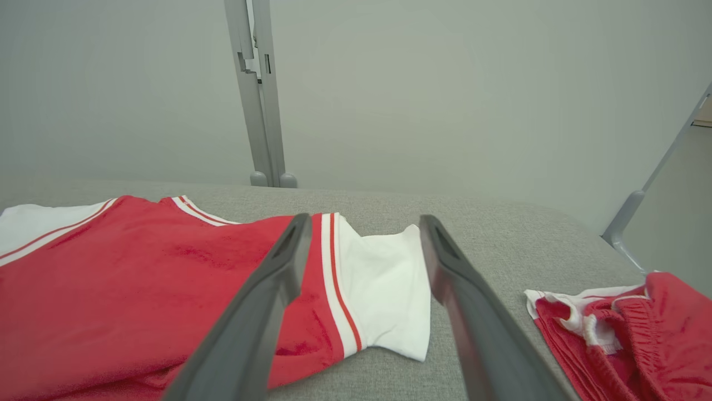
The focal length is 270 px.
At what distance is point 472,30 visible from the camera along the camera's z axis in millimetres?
504

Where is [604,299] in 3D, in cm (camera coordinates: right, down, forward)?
(19.4, 7.9, 21.1)

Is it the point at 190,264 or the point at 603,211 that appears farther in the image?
the point at 603,211

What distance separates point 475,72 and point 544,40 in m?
0.13

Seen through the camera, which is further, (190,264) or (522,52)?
(522,52)

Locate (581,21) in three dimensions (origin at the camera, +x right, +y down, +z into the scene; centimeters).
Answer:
(41.1, -32.5, 48.7)

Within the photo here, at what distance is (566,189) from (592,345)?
625mm

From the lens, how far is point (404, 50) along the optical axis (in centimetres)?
52.5

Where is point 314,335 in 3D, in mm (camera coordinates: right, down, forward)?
(-29, 94, 190)

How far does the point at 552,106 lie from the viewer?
1.874ft

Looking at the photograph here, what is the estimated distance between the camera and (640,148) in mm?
612

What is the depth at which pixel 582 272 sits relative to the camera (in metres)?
0.27

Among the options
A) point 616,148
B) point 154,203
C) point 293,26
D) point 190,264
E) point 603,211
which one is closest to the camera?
point 190,264

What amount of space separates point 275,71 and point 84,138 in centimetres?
49.3

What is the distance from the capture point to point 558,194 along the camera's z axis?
2.251ft

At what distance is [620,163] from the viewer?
0.63m

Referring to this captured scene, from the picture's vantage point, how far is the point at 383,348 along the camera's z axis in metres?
0.20

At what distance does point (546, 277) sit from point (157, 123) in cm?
75.3

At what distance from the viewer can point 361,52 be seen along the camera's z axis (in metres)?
0.53

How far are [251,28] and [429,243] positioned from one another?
1.908 feet

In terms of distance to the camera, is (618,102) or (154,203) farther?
(618,102)

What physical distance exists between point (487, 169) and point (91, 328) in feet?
2.31

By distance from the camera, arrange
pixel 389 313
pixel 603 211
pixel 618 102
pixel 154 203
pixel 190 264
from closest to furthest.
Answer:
pixel 389 313 < pixel 190 264 < pixel 154 203 < pixel 618 102 < pixel 603 211
